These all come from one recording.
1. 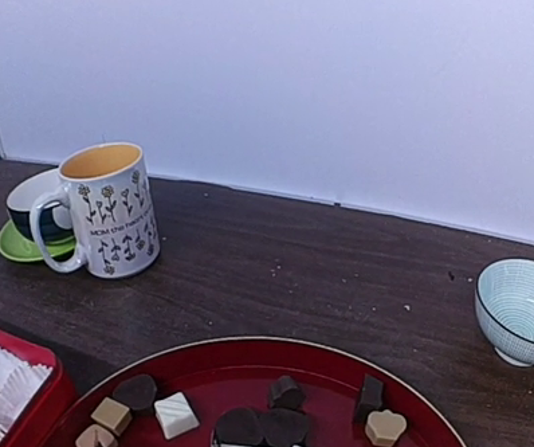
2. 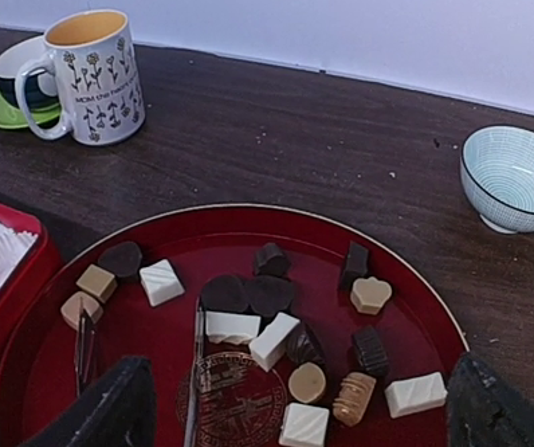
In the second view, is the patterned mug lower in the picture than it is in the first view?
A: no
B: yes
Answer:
A
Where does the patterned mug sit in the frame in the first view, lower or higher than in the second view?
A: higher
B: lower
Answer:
B
